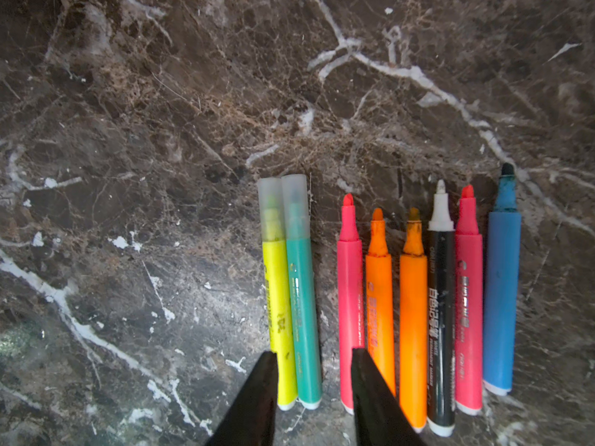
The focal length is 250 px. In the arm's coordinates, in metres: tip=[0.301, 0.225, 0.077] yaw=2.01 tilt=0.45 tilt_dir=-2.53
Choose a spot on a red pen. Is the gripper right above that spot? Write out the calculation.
Red pen: at (469, 246)
Going straight down, the gripper lands at: (324, 303)
Gap right in the image ~ 0.082 m
Gap up in the image ~ 0.038 m
Image right, in the arm's axes = (cos(yaw), sin(yaw)) = (cos(2.01), sin(2.01)) = (-0.425, 0.905)
Image up, in the arm's axes = (-sin(yaw), cos(yaw)) = (-0.905, -0.425)
Move = gap right * image right + gap up * image up = 0.082 * (-0.425, 0.905) + 0.038 * (-0.905, -0.425) = (-0.069, 0.058) m
Goal = tip + move = (0.301, 0.225) + (-0.069, 0.058) = (0.232, 0.283) m
Length of the move = sqrt((-0.069)**2 + 0.058**2) = 0.090 m
Lined up (within 0.02 m)? 0.090 >= 0.02, so no
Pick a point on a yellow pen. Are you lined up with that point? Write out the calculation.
Yellow pen: at (269, 184)
Going straight down, the gripper lands at: (324, 303)
Gap right in the image ~ -0.032 m
Gap up in the image ~ 0.070 m
Image right, in the arm's axes = (cos(yaw), sin(yaw)) = (cos(2.01), sin(2.01)) = (-0.425, 0.905)
Image up, in the arm's axes = (-sin(yaw), cos(yaw)) = (-0.905, -0.425)
Move = gap right * image right + gap up * image up = -0.032 * (-0.425, 0.905) + 0.070 * (-0.905, -0.425) = (-0.050, -0.059) m
Goal = tip + move = (0.301, 0.225) + (-0.050, -0.059) = (0.251, 0.166) m
Length of the move = sqrt((-0.050)**2 + (-0.059)**2) = 0.077 m
Lined up (within 0.02 m)? 0.077 >= 0.02, so no
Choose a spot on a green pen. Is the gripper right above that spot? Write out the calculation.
Green pen: at (293, 183)
Going straight down, the gripper lands at: (324, 303)
Gap right in the image ~ -0.017 m
Gap up in the image ~ 0.071 m
Image right, in the arm's axes = (cos(yaw), sin(yaw)) = (cos(2.01), sin(2.01)) = (-0.425, 0.905)
Image up, in the arm's axes = (-sin(yaw), cos(yaw)) = (-0.905, -0.425)
Move = gap right * image right + gap up * image up = -0.017 * (-0.425, 0.905) + 0.071 * (-0.905, -0.425) = (-0.057, -0.046) m
Goal = tip + move = (0.301, 0.225) + (-0.057, -0.046) = (0.244, 0.179) m
Length of the move = sqrt((-0.057)**2 + (-0.046)**2) = 0.073 m
Lined up (within 0.02 m)? 0.073 >= 0.02, so no
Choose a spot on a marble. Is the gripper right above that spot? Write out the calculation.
Marble: at (132, 109)
Going straight down, the gripper lands at: (324, 303)
Gap right in the image ~ -0.128 m
Gap up in the image ~ 0.119 m
Image right, in the arm's axes = (cos(yaw), sin(yaw)) = (cos(2.01), sin(2.01)) = (-0.425, 0.905)
Image up, in the arm's axes = (-sin(yaw), cos(yaw)) = (-0.905, -0.425)
Move = gap right * image right + gap up * image up = -0.128 * (-0.425, 0.905) + 0.119 * (-0.905, -0.425) = (-0.053, -0.166) m
Goal = tip + move = (0.301, 0.225) + (-0.053, -0.166) = (0.248, 0.059) m
Length of the move = sqrt((-0.053)**2 + (-0.166)**2) = 0.174 m
Lined up (within 0.02 m)? 0.174 >= 0.02, so no
